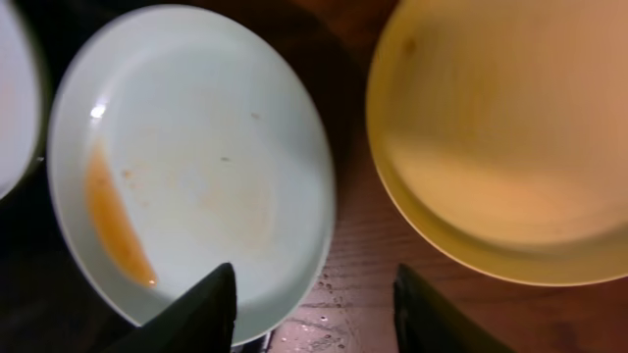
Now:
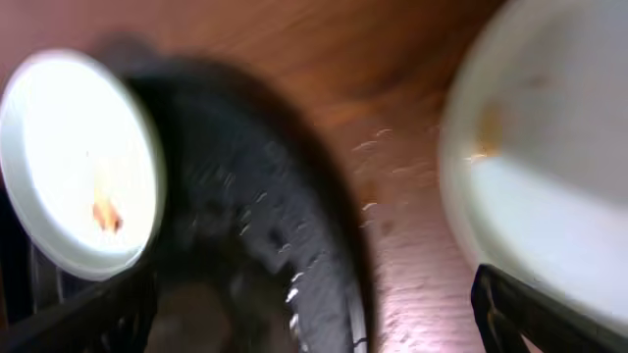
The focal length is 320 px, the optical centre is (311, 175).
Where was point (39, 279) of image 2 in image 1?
out of view
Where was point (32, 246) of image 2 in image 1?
out of view
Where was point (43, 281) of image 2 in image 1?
out of view
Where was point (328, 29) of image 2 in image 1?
out of view
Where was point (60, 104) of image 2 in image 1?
out of view
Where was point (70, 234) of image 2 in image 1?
out of view
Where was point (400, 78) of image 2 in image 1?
[330, 16]
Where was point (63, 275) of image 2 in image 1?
out of view
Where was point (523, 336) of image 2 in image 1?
on the gripper
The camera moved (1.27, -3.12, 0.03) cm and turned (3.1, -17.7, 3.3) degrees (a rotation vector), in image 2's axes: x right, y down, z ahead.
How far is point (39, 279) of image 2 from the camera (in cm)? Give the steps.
Same point in image 1: out of view, so can't triangulate
Depth by eye ~ 33.1 cm
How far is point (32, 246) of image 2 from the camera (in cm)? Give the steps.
Same point in image 1: out of view, so can't triangulate
Depth by eye ~ 33.0 cm
